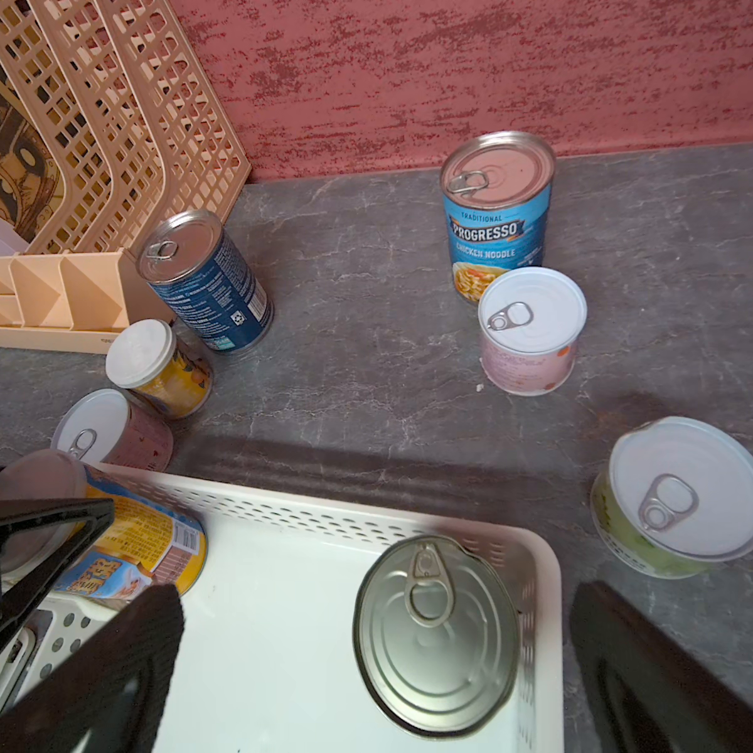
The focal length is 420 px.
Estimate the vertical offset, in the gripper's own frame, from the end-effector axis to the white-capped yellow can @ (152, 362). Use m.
Go 0.073 m down.
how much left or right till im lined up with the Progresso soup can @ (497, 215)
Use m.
It comes to 0.092 m right.
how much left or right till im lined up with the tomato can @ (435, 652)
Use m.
It comes to 0.028 m right.
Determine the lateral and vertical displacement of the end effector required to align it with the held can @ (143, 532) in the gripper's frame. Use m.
It's 0.153 m left and 0.130 m down.
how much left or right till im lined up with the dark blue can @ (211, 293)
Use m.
It comes to 0.147 m left.
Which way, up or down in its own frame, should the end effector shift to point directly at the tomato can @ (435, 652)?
It's down in the gripper's frame.
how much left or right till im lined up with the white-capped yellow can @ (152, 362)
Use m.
It comes to 0.193 m left.
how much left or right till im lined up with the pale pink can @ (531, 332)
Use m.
It comes to 0.115 m right.
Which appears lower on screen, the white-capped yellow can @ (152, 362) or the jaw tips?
The jaw tips are lower in the photo.
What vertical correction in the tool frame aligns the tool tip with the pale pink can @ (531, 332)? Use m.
Move the gripper 0.026 m down.
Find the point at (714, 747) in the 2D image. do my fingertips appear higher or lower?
The fingertips are higher in the 2D image.
